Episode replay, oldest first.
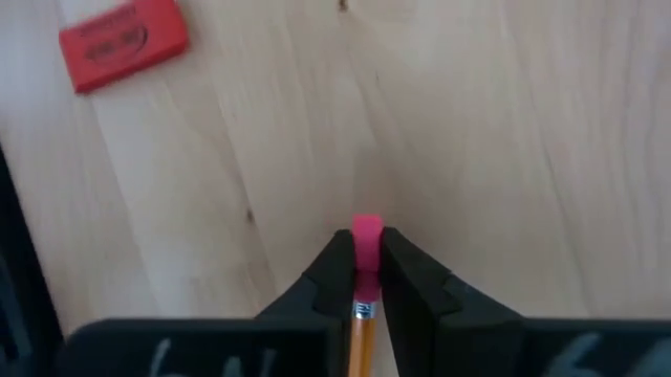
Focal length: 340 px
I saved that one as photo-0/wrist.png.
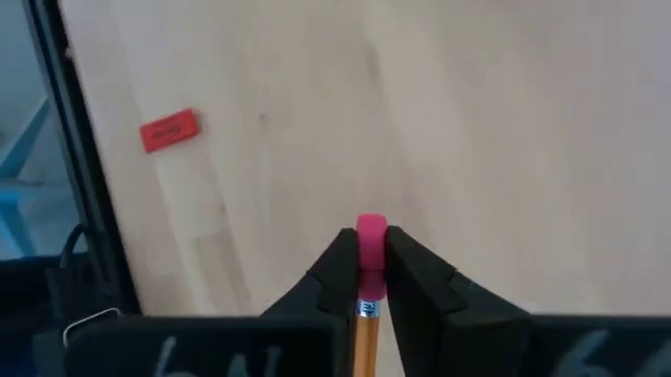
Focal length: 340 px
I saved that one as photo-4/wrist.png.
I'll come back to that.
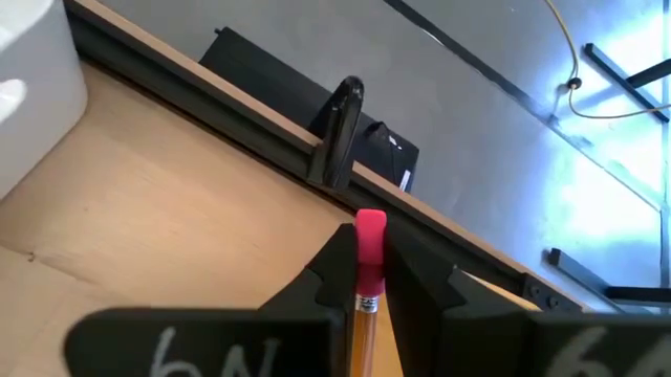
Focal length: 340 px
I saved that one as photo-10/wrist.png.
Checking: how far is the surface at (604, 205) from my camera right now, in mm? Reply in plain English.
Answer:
Looks like 1726 millimetres.
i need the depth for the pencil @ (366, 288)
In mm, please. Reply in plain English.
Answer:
It's 100 millimetres away.
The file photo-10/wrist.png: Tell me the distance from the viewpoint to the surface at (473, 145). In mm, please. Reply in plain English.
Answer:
Its depth is about 1483 millimetres.
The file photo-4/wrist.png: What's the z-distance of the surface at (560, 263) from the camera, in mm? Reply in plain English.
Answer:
It's roughly 225 millimetres from the lens.
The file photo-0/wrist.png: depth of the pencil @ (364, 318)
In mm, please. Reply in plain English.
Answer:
102 millimetres, roughly.
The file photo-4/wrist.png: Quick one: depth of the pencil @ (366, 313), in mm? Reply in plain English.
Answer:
101 millimetres, roughly.
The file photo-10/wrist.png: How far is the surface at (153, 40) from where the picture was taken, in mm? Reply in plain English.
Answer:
Estimated at 188 millimetres.
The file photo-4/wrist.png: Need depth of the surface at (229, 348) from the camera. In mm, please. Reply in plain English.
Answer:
It's about 35 millimetres away.
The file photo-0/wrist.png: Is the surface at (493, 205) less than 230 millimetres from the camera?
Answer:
yes
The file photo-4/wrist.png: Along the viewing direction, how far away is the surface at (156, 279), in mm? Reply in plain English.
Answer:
It's 270 millimetres away.
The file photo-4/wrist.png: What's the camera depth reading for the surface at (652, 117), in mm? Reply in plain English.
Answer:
Close to 216 millimetres.
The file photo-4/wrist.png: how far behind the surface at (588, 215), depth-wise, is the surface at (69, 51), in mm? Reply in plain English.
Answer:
About 60 millimetres.
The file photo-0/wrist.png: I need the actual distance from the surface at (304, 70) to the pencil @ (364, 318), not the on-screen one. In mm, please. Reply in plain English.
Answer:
Roughly 81 millimetres.
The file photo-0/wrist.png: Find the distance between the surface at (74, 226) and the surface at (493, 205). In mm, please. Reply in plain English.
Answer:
Around 154 millimetres.
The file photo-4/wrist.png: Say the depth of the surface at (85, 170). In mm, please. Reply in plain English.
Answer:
Roughly 274 millimetres.
